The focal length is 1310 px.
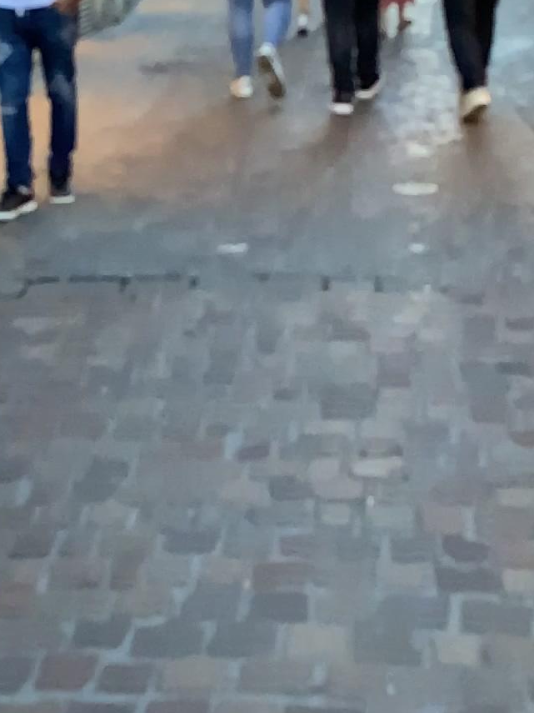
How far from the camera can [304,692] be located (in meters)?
2.10

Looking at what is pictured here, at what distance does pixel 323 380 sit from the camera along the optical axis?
339cm

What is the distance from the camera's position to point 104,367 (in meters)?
3.50

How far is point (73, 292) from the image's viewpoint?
411cm

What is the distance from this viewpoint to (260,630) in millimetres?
2269

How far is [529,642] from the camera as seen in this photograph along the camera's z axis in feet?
7.35

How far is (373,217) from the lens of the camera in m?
4.93

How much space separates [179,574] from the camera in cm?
245
